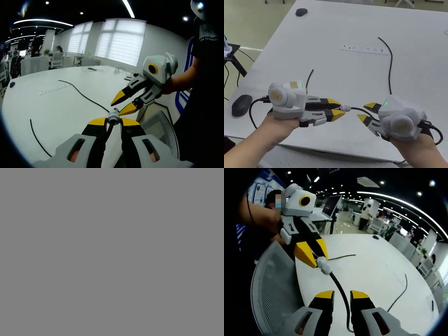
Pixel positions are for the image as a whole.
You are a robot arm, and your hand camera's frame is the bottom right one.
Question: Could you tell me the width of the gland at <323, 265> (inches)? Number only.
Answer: 0.7

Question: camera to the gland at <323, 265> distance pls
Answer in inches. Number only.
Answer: 4.6

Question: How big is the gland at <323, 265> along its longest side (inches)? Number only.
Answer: 1.3

